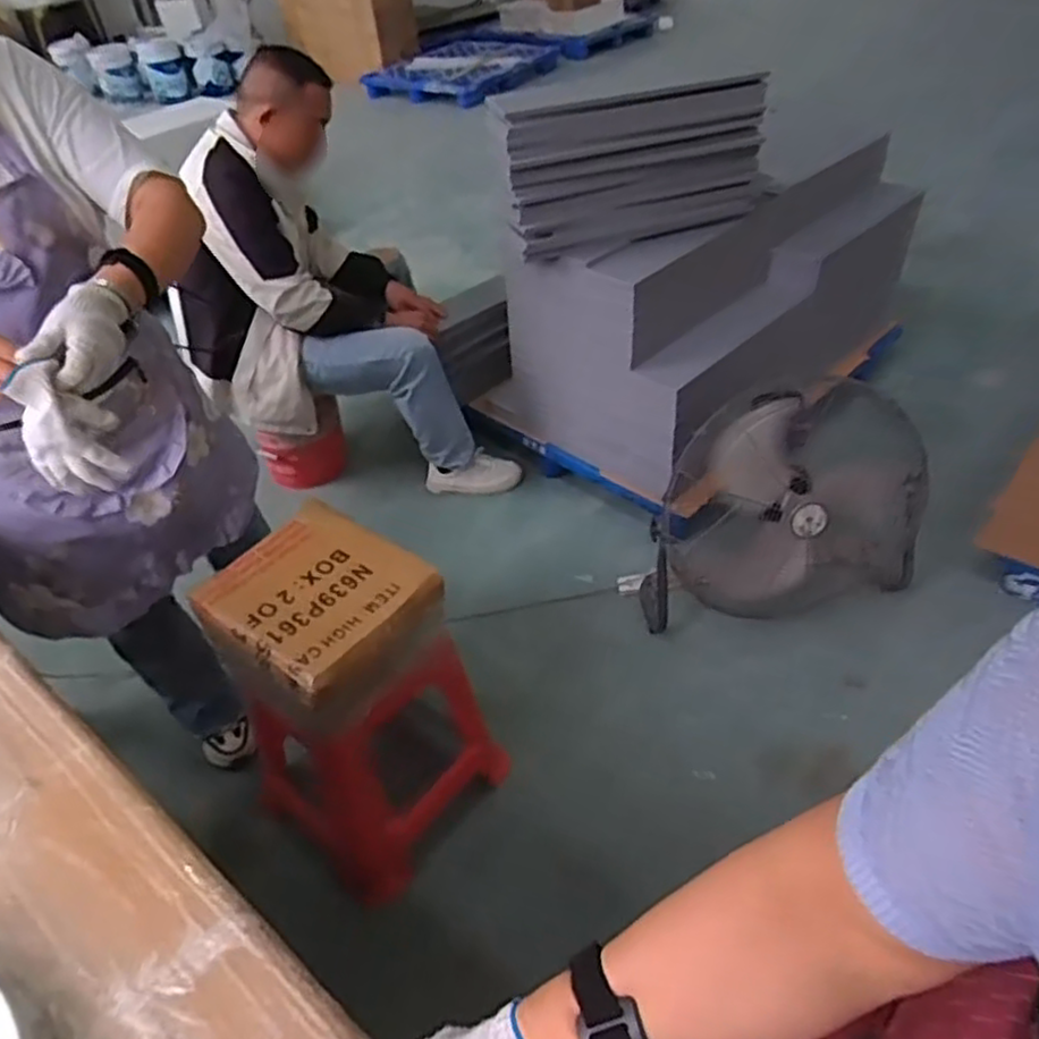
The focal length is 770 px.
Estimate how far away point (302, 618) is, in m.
1.115
